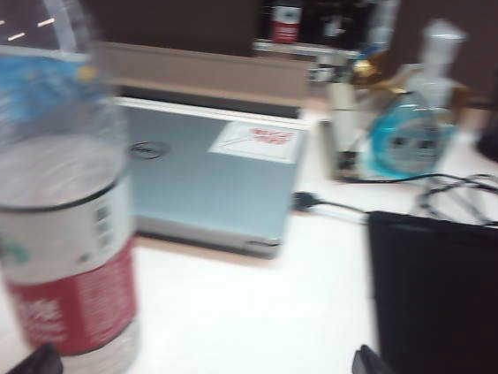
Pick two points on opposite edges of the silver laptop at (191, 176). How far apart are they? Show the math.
Physical size ≈ 15.5 cm
Edge pixels: (131, 168), (291, 190)
Size in pixels = sqrt((291 - 131)^2 + (190 - 168)^2) = 162 px
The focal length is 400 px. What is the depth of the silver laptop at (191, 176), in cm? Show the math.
Depth = focal length * physical size / size in pixels = 400 * 15.5 / 162 = 38.3 cm
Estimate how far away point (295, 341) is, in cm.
25.8
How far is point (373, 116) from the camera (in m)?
0.488
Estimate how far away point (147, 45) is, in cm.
67.9
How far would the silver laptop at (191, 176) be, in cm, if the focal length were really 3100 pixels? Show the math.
Depth = focal length * physical size / size in pixels = 3100 * 15.5 / 162 = 296.6 cm
